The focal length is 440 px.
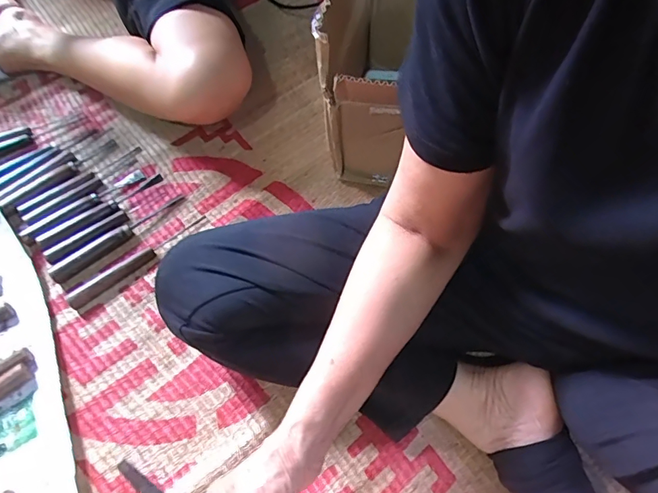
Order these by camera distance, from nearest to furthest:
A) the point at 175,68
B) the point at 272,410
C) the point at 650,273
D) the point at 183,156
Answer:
the point at 650,273, the point at 272,410, the point at 175,68, the point at 183,156

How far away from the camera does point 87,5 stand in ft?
2.452

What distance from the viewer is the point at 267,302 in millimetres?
411

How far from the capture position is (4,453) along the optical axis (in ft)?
1.495

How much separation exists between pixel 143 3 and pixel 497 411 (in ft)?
2.188

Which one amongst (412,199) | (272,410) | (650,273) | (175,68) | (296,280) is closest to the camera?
(650,273)

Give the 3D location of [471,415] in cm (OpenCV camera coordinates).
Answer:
(14.6, 17.4, 45.2)

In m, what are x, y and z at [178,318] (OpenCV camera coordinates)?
(-0.143, 0.069, 0.419)

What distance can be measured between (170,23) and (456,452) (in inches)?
24.11

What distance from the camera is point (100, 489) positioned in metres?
0.447

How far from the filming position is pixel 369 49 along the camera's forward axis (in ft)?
2.211

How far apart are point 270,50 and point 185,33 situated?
0.216 metres

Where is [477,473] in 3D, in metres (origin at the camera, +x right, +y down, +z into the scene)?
(0.154, 0.235, 0.457)

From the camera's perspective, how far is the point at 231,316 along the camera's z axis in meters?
0.411

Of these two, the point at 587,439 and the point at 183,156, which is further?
the point at 183,156

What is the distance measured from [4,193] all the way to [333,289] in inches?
18.93

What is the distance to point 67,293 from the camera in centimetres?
53.3

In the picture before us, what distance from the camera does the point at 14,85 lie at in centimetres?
67.6

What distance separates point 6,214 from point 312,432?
19.28 inches

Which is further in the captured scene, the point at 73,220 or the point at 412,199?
the point at 73,220

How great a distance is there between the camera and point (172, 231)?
58.6cm

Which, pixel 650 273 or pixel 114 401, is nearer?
pixel 650 273

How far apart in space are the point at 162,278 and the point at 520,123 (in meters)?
0.346
